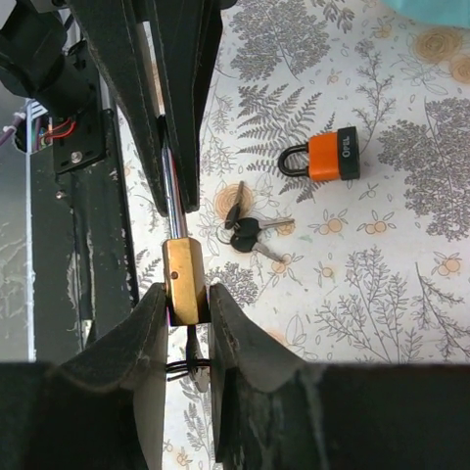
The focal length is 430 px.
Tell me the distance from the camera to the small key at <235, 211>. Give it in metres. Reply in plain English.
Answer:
Roughly 0.397 m.
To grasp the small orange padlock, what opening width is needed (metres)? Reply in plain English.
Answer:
Close to 0.042 m.
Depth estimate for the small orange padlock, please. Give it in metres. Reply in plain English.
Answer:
0.375 m or so.
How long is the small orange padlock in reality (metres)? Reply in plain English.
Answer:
About 0.073 m, I think.
